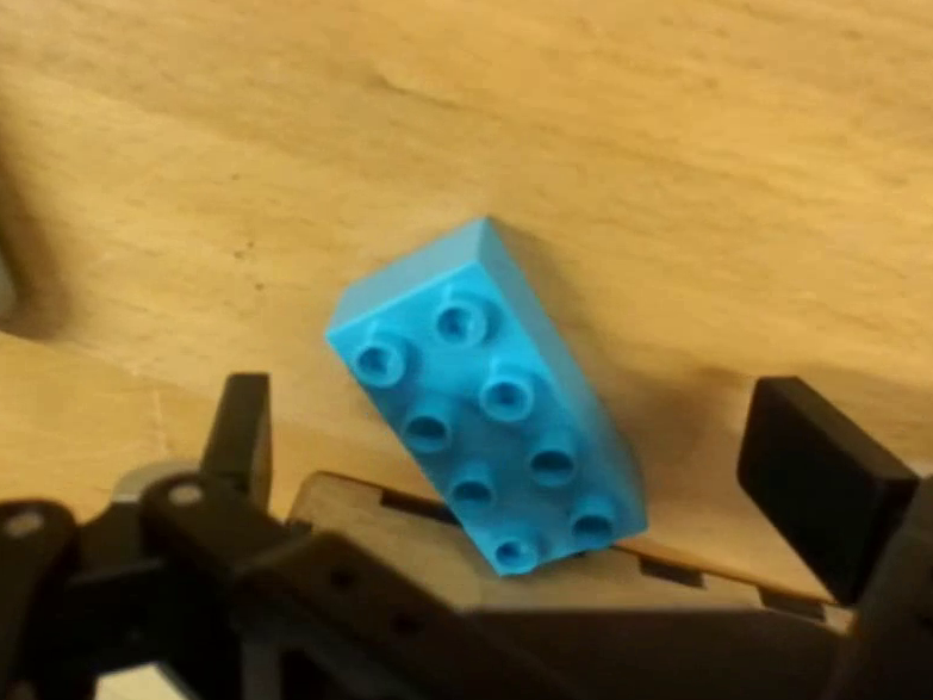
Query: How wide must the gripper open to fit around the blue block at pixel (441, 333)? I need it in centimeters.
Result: 3.4 centimeters
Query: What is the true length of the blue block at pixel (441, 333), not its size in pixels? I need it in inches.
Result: 2.5 inches
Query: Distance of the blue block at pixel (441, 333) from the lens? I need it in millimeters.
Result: 145 millimeters
